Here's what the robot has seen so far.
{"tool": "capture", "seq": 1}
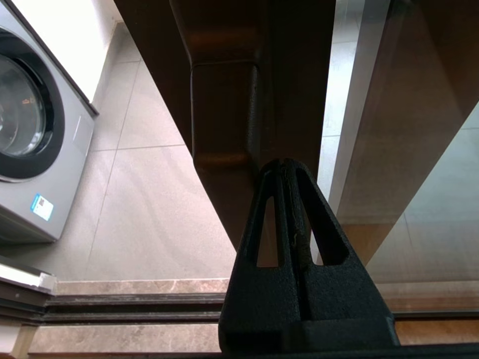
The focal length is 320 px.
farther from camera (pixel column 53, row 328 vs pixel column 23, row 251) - pixel column 23, row 251
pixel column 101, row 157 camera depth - 148.3 centimeters
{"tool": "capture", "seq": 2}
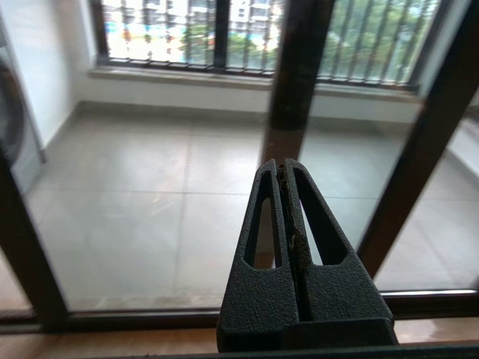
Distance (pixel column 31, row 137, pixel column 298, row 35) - 56.3 centimeters
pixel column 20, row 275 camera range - 86.3 centimeters
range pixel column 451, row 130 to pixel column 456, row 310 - 96.0 centimeters
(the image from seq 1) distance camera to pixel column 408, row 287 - 104.5 centimeters
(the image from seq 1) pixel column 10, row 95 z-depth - 108.1 centimeters
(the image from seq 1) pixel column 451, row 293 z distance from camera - 100.8 centimeters
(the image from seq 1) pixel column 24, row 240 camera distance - 126.6 centimeters
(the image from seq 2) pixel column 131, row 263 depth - 95.9 centimeters
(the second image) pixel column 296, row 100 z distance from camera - 62.5 centimeters
